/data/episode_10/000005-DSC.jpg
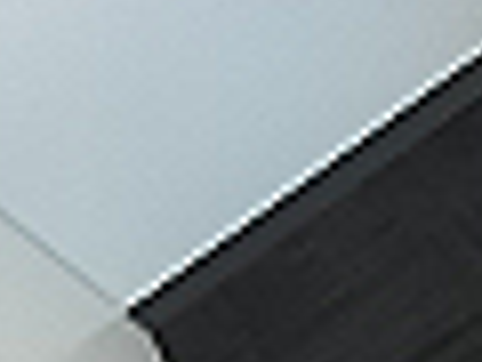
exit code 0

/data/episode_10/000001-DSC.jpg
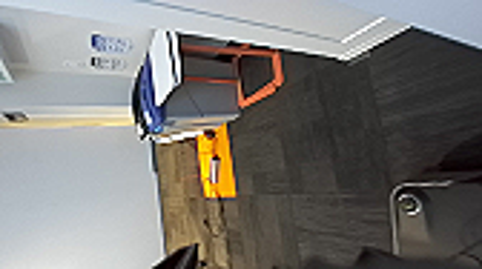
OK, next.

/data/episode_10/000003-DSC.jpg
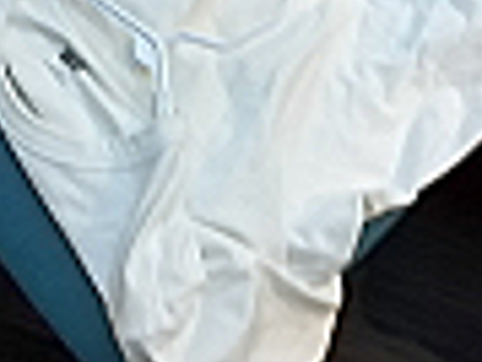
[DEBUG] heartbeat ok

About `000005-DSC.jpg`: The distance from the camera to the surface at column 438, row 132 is 1.41 m.
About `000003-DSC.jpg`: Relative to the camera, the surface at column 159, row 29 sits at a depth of 0.40 m.
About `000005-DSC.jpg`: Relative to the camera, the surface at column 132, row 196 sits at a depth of 1.19 m.
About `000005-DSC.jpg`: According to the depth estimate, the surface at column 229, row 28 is 1.10 m from the camera.
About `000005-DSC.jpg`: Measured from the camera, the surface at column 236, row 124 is 1.21 m away.
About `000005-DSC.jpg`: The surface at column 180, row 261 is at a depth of 1.32 m.
